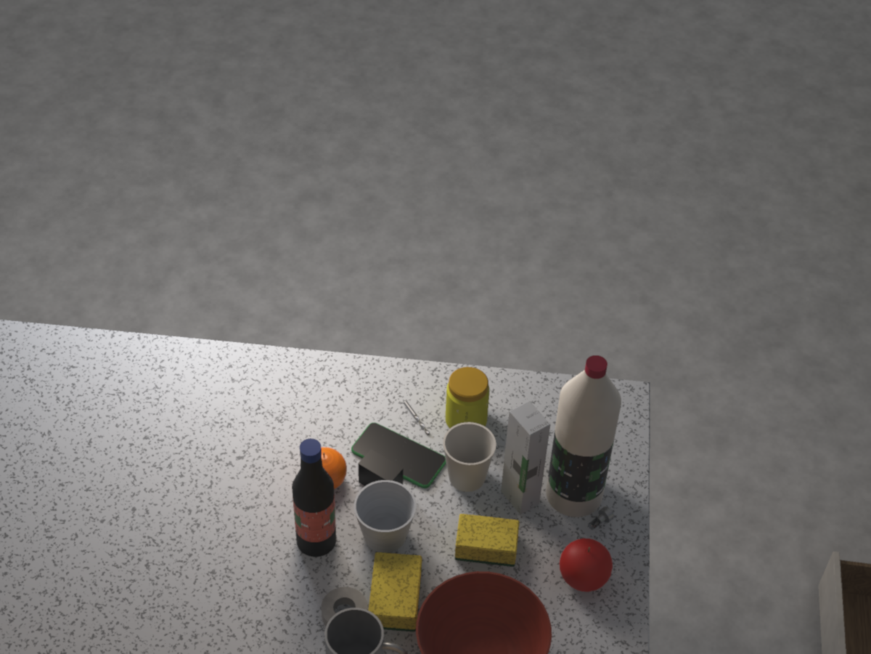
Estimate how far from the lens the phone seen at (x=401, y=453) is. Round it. 2.2 m
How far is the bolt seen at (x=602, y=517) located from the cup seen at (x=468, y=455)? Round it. 0.2 m
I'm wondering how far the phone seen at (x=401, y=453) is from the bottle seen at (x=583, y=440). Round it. 0.3 m
